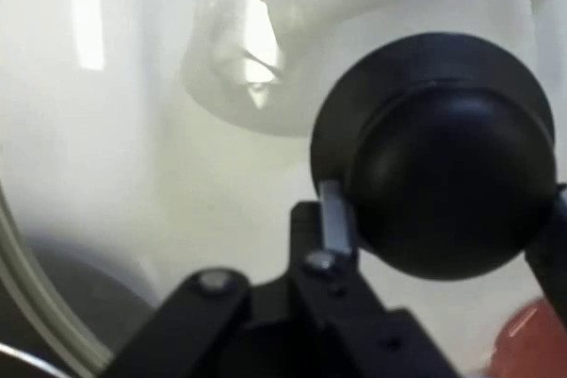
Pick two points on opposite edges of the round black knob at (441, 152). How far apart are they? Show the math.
Real size: about 5.8 cm
Endpoints: (368, 55), (517, 254)
Size in pixels = sqrt((517 - 368)^2 + (254 - 55)^2) = 249 px
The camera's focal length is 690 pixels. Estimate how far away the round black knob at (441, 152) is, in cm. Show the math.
Distance = focal length * real size / size in pixels = 690 * 5.8 / 249 = 16.1 cm
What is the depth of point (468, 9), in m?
0.32
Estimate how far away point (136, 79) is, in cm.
33.3
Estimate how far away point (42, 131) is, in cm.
34.0
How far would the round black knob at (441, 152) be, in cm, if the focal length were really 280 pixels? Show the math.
Distance = focal length * real size / size in pixels = 280 * 5.8 / 249 = 6.5 cm
